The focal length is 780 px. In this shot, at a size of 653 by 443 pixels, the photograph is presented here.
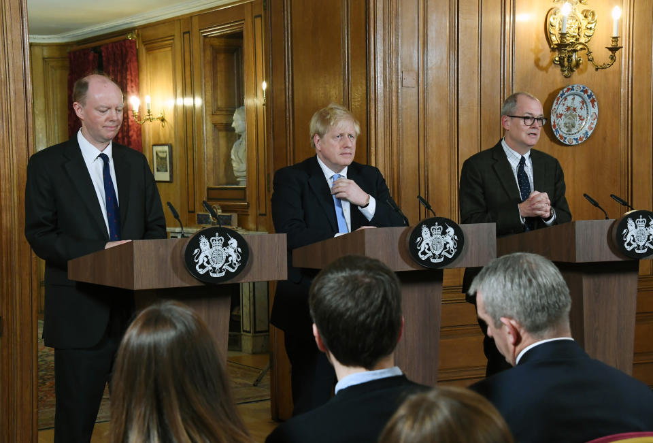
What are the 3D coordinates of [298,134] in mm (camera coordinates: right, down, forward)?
(-171, -526, 4746)

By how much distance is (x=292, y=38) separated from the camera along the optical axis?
15.7 feet

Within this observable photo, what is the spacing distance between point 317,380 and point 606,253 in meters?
1.29

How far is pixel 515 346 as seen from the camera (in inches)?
75.0

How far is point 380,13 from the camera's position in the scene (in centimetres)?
465

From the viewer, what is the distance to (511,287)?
1891mm

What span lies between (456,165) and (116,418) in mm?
3841

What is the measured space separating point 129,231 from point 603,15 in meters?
3.72

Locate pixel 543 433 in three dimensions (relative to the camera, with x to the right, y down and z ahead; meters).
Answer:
(0.43, 0.42, 1.55)

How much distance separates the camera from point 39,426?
15.6 ft

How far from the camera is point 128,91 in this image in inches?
361

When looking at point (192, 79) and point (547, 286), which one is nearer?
point (547, 286)

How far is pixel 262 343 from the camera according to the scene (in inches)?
276

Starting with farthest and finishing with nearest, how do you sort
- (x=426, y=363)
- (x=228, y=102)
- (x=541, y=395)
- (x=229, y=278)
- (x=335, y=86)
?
(x=228, y=102) → (x=335, y=86) → (x=426, y=363) → (x=229, y=278) → (x=541, y=395)

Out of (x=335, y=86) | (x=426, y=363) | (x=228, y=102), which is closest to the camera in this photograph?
(x=426, y=363)

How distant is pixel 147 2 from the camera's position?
845cm

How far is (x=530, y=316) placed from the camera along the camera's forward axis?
1.87 meters

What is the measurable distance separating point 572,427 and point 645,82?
437 cm

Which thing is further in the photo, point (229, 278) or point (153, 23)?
point (153, 23)

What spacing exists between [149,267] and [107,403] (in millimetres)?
3431

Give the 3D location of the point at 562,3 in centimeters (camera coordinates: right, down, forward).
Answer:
(156, -144, 518)

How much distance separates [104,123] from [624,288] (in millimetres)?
2218

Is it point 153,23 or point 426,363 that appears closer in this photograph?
point 426,363
